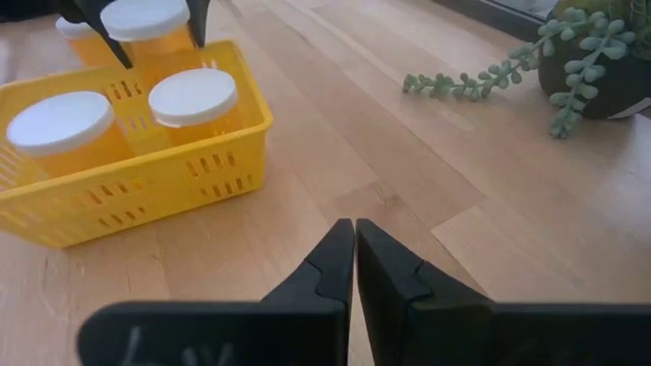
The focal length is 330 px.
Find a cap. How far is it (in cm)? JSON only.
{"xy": [193, 97], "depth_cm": 17.5}
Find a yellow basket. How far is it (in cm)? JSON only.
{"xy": [59, 211], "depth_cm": 16.7}
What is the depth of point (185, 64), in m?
0.238
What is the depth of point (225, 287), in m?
0.174
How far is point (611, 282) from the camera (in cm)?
16.8
